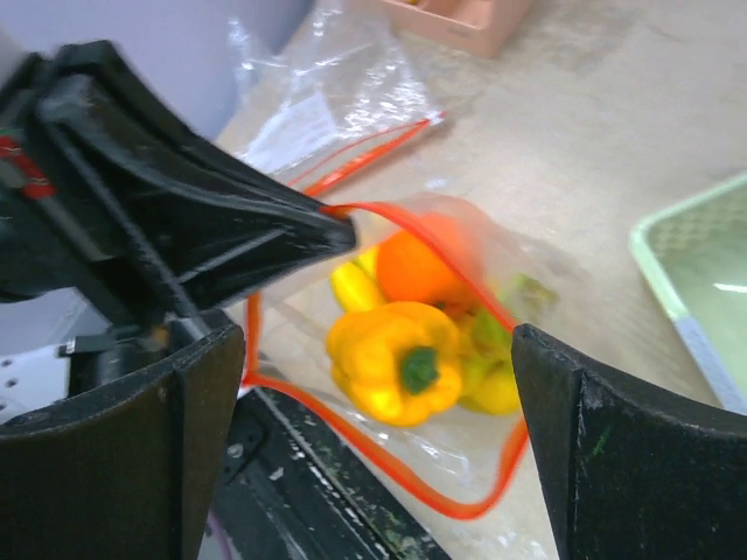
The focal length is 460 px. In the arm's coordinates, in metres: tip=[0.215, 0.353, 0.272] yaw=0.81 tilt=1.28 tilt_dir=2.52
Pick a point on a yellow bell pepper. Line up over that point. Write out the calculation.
Yellow bell pepper: at (392, 352)
Spot straight below the gripper: (493, 395)
Gap right in the picture ≈ -0.034 m
Gap up in the picture ≈ 0.016 m
Picture right, in the arm's axes = (cos(yaw), sin(yaw)) = (cos(0.81), sin(0.81)) = (0.689, 0.724)
Picture up, in the arm's axes = (-sin(yaw), cos(yaw)) = (-0.724, 0.689)
Move = gap right * picture right + gap up * picture up = -0.034 * (0.689, 0.724) + 0.016 * (-0.724, 0.689) = (-0.035, -0.014) m
New position = tip + move = (0.215, 0.353) + (-0.035, -0.014) = (0.180, 0.339) m
Length of the move = sqrt((-0.035)^2 + (-0.014)^2) = 0.038 m
Lined up already (within 0.02 m)? 0.038 >= 0.02, so no
